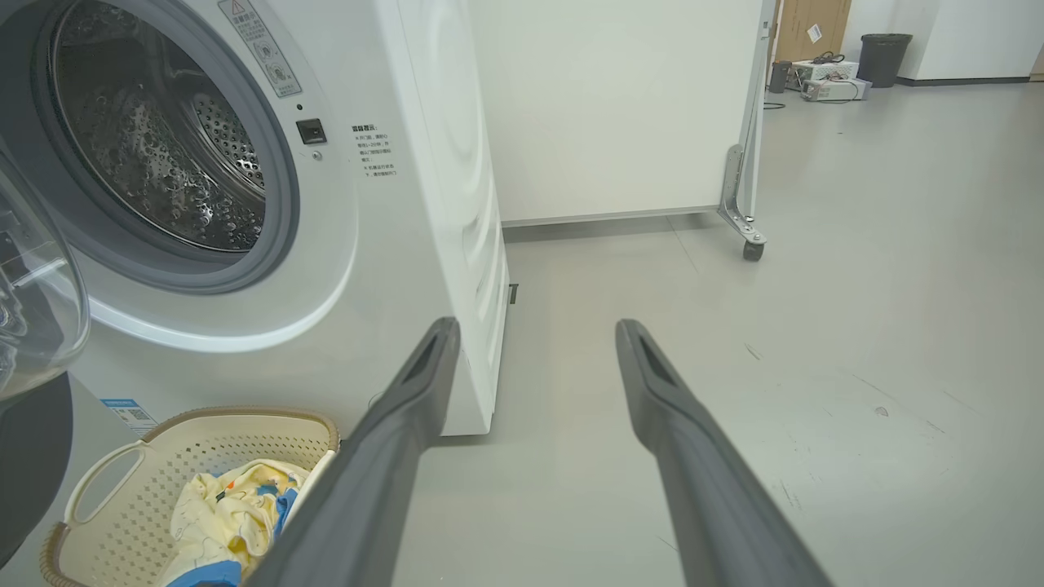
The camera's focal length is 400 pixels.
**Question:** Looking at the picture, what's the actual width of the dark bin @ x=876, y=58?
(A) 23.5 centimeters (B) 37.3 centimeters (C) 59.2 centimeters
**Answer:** (A) 23.5 centimeters

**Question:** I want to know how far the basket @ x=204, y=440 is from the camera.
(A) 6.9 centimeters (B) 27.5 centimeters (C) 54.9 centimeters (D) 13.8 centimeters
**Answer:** (C) 54.9 centimeters

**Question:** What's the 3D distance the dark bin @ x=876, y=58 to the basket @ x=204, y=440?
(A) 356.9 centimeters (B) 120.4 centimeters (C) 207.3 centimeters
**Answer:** (A) 356.9 centimeters

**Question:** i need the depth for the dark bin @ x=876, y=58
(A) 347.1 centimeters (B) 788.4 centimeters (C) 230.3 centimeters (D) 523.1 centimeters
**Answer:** (C) 230.3 centimeters

